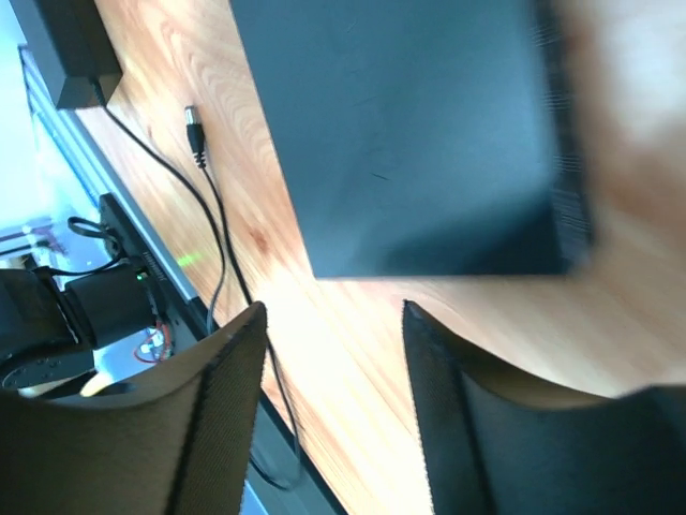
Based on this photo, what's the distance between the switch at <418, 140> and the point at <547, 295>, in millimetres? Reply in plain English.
Around 64 mm, point to point.
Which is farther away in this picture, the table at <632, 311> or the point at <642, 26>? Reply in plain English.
My answer is the table at <632, 311>.
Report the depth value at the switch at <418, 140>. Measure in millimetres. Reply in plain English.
It's roughly 114 mm from the lens.
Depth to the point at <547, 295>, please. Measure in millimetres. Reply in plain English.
Approximately 129 mm.
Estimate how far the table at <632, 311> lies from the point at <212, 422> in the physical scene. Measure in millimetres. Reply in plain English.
Close to 113 mm.
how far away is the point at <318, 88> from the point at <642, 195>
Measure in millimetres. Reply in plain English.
About 97 mm.
